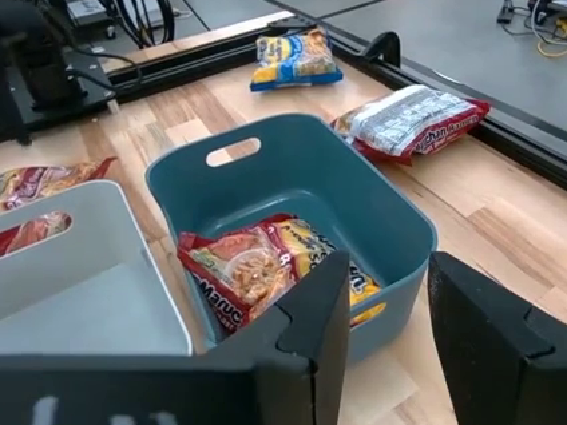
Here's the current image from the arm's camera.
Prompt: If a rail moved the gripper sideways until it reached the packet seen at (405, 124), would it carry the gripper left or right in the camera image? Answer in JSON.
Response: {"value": "right"}

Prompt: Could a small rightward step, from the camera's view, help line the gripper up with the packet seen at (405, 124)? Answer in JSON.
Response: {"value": "yes"}

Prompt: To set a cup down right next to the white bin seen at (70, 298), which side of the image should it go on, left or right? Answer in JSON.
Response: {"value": "left"}

